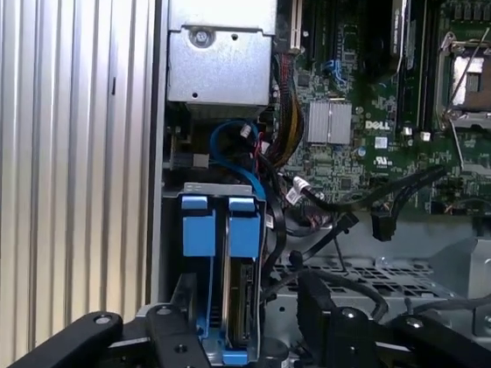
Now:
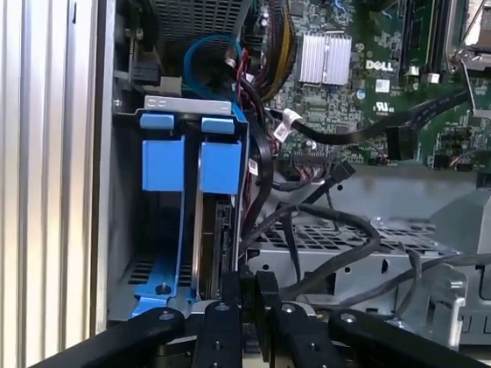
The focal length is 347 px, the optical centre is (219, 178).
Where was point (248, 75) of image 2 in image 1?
[263, 145]
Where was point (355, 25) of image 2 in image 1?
[355, 92]
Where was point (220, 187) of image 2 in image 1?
[244, 252]
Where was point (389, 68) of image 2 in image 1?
[386, 127]
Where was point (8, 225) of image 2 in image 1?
[57, 269]
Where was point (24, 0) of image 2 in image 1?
[72, 79]
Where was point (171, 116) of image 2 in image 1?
[205, 198]
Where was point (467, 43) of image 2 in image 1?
[455, 103]
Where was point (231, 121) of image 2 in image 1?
[252, 201]
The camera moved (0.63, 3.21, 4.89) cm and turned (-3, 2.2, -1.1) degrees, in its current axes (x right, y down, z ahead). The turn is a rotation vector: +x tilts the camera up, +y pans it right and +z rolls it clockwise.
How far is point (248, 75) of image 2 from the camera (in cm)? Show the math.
In image 1: (263, 145)
Lens distortion: small
Corrected for the turn = (263, 145) rotated by (3, -2.2, 1.1) degrees = (251, 127)
Disparity in y = 127 - 75 = 52 px
Pixels from centre = 127 - 178 = -51 px
Depth = (focal length · move down - pixels from centre · move ahead) / disparity = (347 · 3.21 - (-51) · 4.89) / 52 = (1113.87 - (-249.39)) / 52 = 1363.26 / 52 = 26.2 cm
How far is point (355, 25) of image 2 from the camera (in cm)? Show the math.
In image 1: (355, 92)
Lens distortion: small
Corrected for the turn = (355, 92) rotated by (3, -2.2, 1.1) degrees = (343, 76)
Disparity in y = 76 - 25 = 51 px
Pixels from centre = 76 - 178 = -102 px
Depth = (focal length · move down - pixels from centre · move ahead) / disparity = (347 · 3.21 - (-102) · 4.89) / 51 = (1113.87 - (-498.78)) / 51 = 1612.65 / 51 = 31.6 cm
